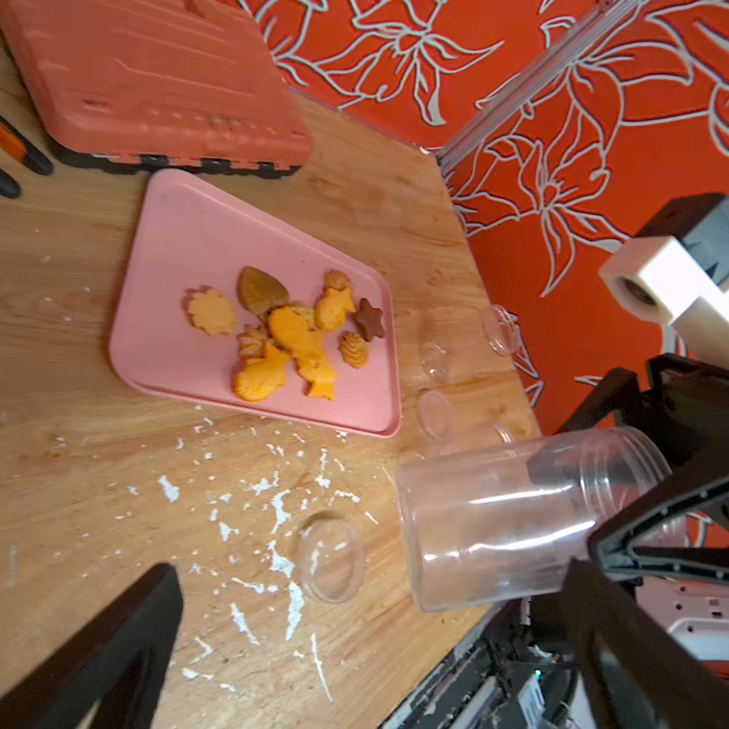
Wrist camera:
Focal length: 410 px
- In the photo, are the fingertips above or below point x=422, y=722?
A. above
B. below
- A
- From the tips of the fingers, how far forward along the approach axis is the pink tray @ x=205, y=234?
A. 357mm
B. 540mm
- A
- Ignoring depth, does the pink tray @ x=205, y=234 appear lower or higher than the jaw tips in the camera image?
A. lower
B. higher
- B
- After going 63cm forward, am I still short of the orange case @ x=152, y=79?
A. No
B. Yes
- A
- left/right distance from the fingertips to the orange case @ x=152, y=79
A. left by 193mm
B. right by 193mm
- A
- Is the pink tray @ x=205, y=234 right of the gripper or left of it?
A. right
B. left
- B
